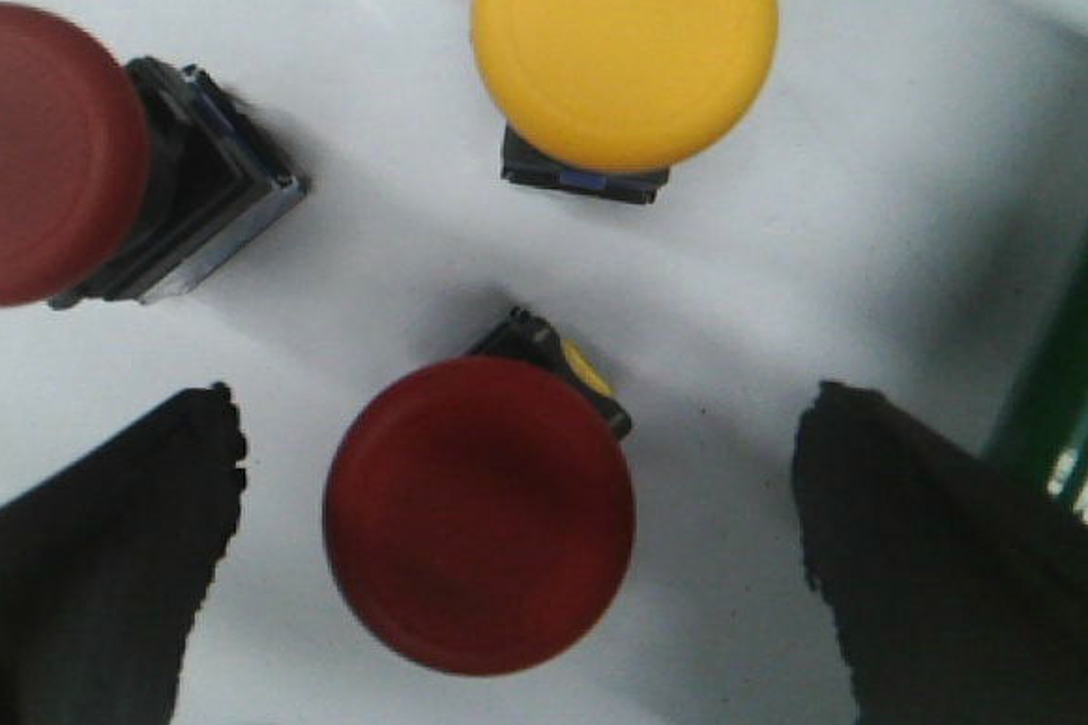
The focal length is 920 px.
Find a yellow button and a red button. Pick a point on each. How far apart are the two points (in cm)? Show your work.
Yellow button: at (626, 12), depth ≈ 11.2 cm
Red button: at (480, 489), depth ≈ 11.3 cm
Offset across the image ≈ 6.1 cm
Depth offset = 11.3 − 11.2 = 0.1 cm
Straight-line distance = √(offset across the image² + depth offset²) = √(6.1² + 0.1²) = 6.1 cm
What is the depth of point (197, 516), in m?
0.103
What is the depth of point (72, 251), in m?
0.114
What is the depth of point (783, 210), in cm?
18.6
